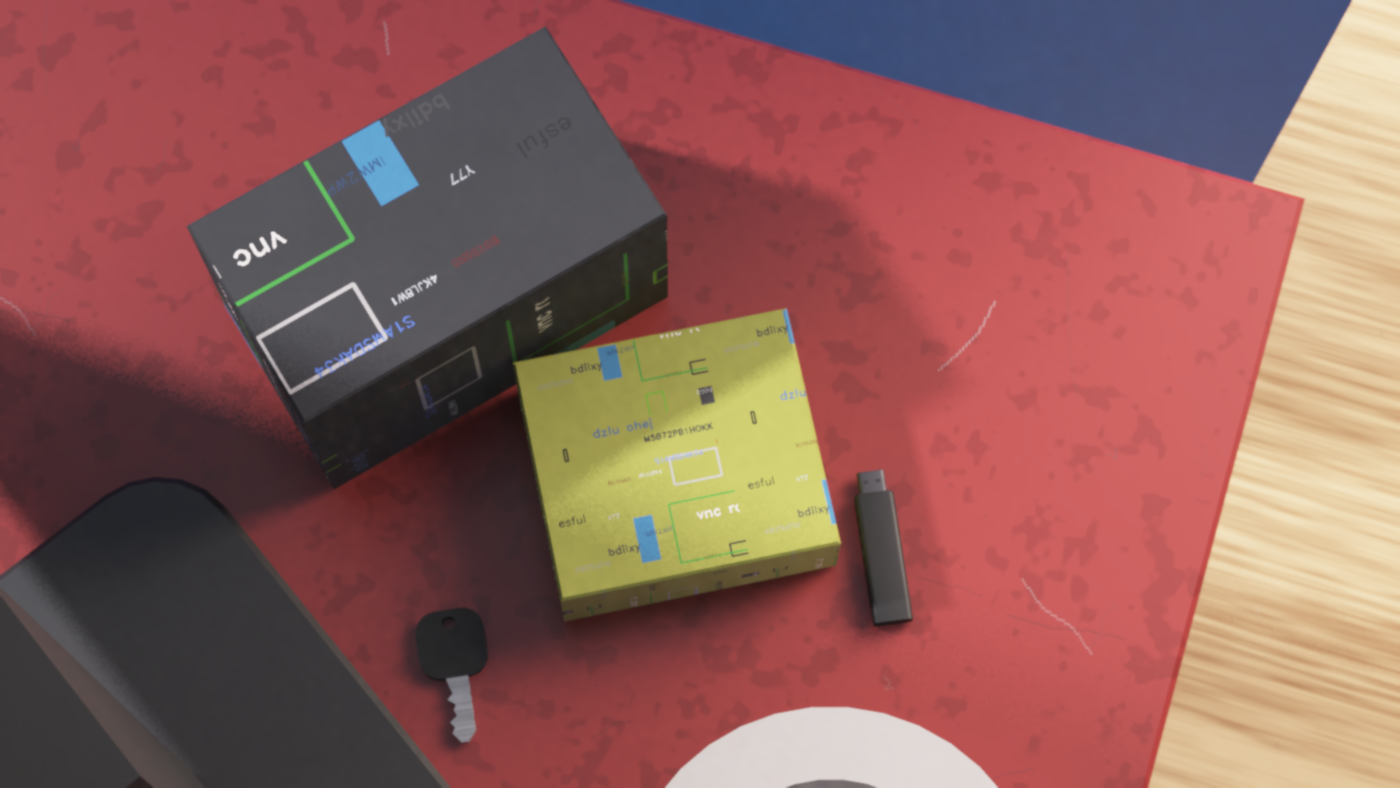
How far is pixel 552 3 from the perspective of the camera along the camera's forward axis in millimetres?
917

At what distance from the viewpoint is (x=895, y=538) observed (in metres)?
0.863

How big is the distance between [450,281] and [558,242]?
0.105 feet

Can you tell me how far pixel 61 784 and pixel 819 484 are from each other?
1.057 ft

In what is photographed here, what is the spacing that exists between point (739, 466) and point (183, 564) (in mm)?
165

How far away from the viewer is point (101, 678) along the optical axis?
846 mm

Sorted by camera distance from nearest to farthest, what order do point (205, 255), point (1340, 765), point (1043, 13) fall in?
point (205, 255), point (1043, 13), point (1340, 765)

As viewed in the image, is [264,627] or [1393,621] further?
[1393,621]

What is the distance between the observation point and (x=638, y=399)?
0.850m

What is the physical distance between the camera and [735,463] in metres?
0.845

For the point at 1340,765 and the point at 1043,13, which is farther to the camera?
the point at 1340,765

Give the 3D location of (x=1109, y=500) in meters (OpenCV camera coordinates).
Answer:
(0.122, 0.032, 0.873)

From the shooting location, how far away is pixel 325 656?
2.784 feet

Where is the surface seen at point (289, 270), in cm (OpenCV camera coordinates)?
(-11.4, -3.4, 81.2)

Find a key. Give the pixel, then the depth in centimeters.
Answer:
(454,659), 85.5 centimeters

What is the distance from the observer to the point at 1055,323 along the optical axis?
0.889m

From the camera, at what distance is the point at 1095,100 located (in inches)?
46.70

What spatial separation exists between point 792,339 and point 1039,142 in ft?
0.364
